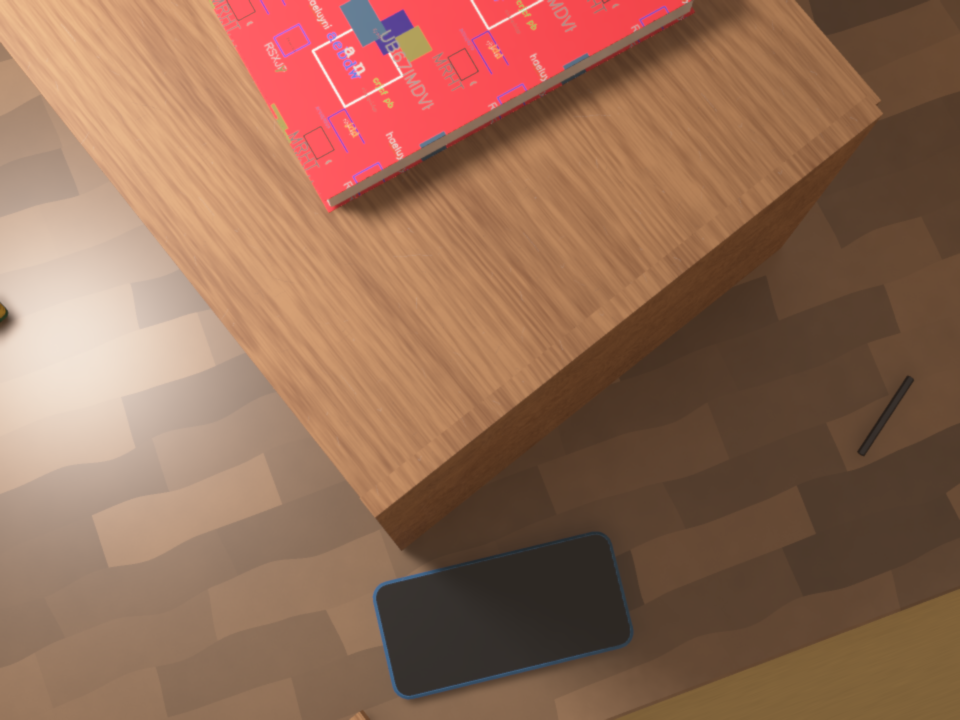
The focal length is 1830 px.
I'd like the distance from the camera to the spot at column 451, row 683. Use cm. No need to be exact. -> 107
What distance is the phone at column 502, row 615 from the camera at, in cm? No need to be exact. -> 108
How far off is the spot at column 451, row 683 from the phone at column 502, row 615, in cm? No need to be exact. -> 5
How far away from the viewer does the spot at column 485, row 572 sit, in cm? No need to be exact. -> 108
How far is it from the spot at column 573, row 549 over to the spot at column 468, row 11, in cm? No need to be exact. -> 38
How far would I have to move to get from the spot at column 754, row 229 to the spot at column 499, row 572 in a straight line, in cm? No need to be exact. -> 30
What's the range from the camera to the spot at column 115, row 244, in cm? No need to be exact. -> 112
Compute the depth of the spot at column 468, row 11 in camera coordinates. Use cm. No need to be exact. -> 82
